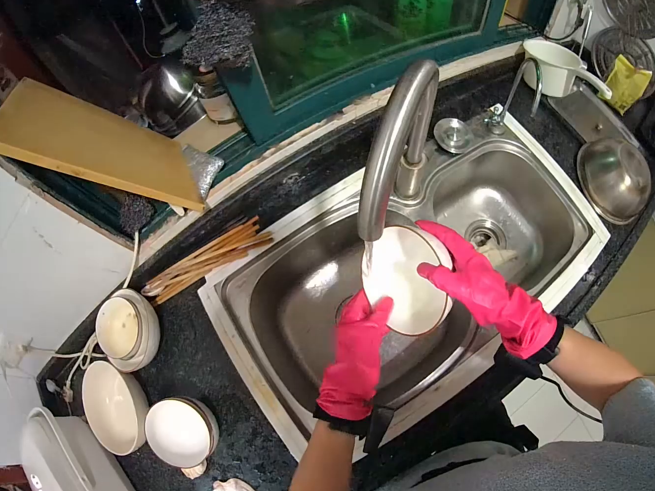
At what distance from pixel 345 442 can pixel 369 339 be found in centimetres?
14.4

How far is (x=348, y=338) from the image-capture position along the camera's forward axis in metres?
0.391

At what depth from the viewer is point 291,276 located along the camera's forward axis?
0.681m

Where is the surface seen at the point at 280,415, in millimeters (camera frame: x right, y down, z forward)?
(-86, 276, 437)

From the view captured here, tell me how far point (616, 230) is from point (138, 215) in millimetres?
983

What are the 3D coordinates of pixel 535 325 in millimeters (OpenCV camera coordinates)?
(225, 89, 267)

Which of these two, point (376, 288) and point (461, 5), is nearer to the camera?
point (376, 288)

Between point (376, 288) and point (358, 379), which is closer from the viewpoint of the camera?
point (358, 379)

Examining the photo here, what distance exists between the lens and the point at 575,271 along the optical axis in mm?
439

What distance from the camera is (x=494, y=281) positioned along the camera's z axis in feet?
1.003

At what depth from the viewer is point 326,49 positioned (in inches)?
21.36

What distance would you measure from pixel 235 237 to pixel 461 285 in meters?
0.400

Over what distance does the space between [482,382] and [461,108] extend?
0.573 m

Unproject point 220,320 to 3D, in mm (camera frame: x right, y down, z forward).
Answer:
(-194, 130, 505)

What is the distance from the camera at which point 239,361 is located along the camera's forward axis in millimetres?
477

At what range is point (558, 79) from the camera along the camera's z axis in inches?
19.28

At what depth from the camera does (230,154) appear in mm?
511

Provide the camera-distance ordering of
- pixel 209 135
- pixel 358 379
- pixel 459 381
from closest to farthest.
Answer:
1. pixel 358 379
2. pixel 459 381
3. pixel 209 135

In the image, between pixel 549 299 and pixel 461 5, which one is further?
pixel 461 5

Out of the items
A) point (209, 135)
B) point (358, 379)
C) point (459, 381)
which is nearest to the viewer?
point (358, 379)

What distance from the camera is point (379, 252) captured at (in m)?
0.451

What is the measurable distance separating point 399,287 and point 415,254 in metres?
0.058

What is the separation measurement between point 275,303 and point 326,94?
0.438 meters
